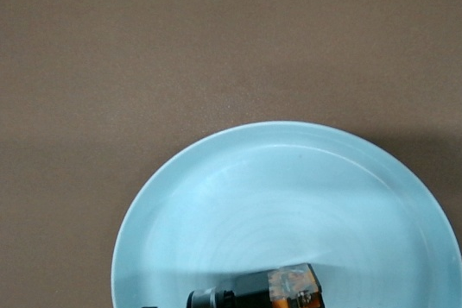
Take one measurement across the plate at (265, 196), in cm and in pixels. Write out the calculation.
Real span ≈ 18.0 cm
Opposite edges: (112, 262), (461, 262)
Apparent span = 461 − 112 = 349 px
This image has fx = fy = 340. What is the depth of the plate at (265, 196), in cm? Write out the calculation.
Depth = focal length × real span / apparent span = 340 × 18.0 / 349 = 17.5 cm
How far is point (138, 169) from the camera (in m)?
0.190
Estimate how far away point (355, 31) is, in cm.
16.7
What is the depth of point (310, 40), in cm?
17.0
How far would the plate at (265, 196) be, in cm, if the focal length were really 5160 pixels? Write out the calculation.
Depth = focal length × real span / apparent span = 5160 × 18.0 / 349 = 266.1 cm
